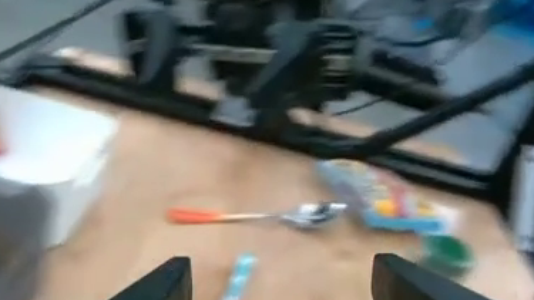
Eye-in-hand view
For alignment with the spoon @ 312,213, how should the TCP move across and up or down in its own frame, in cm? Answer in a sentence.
To line the gripper up with the spoon @ 312,213 in its own frame, it should move 7.8 centimeters to the right and 15.5 centimeters down.
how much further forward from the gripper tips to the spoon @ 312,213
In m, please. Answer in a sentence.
The approach-axis offset between the TCP and the spoon @ 312,213 is 0.400 meters.
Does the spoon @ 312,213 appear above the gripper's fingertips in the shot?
Yes.
